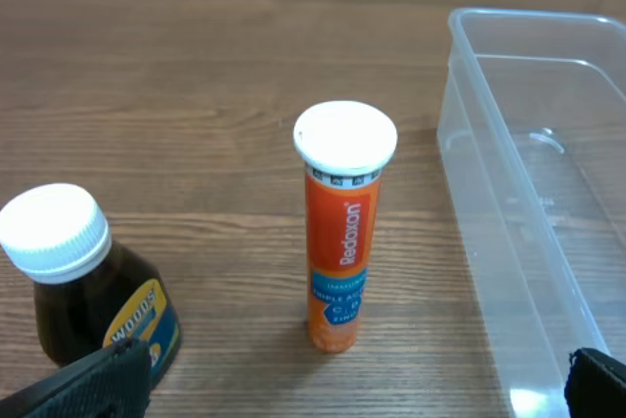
The white cap at 53,234: nearer than 0.2 m to the end effector's fingertips? Yes.
Looking down the gripper's axis, how far ahead of the tips is the dark bottle at 101,296? [m] Around 0.058 m.
Test item: indicate whether the container at 611,274 is located left or right of the gripper. Right.
Does the end effector have to travel left to line up with the dark bottle at 101,296? Yes.
